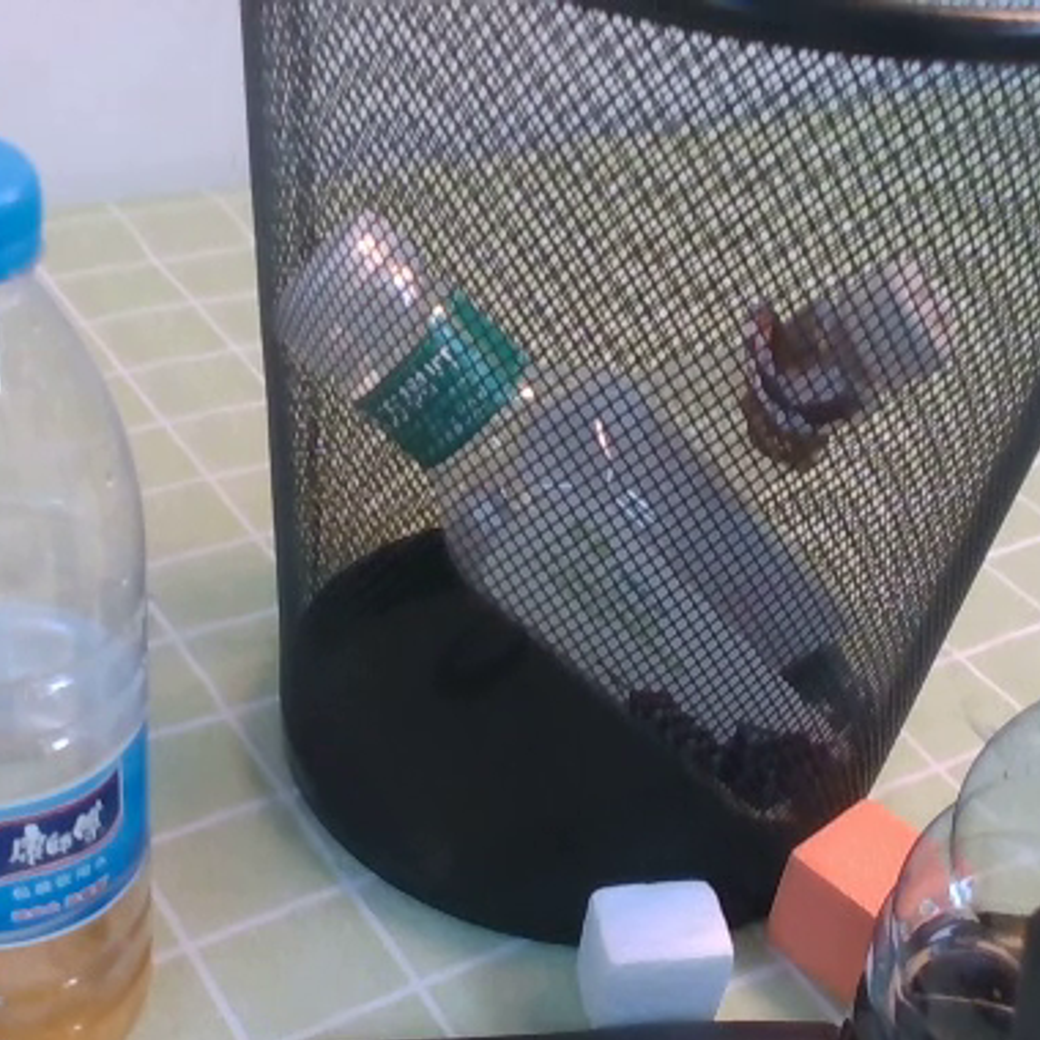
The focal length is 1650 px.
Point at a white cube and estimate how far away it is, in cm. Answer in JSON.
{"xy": [658, 951], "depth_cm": 40.6}
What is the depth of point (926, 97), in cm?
28.4
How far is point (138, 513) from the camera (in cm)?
31.8
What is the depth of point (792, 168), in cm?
29.5
